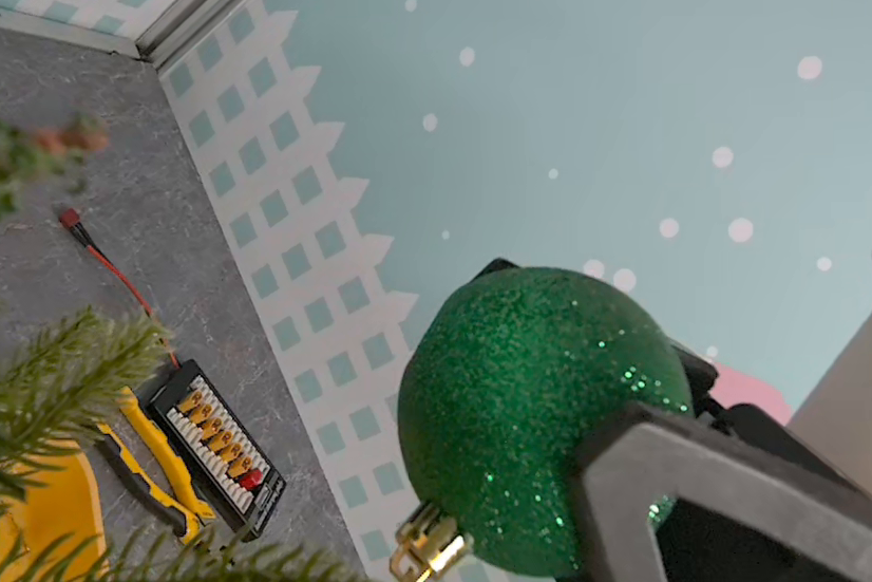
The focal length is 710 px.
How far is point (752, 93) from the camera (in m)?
0.543
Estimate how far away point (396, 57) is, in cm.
67.1
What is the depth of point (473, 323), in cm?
13.3
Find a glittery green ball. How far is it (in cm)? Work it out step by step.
Location: (537, 352)
Opposite edges: (456, 516), (613, 289)
Apparent span = sqrt((613 - 456)^2 + (516 - 289)^2) = 276 px
True span: about 5.0 cm
Distance = focal length * true span / apparent span = 710 * 5.0 / 276 = 12.9 cm
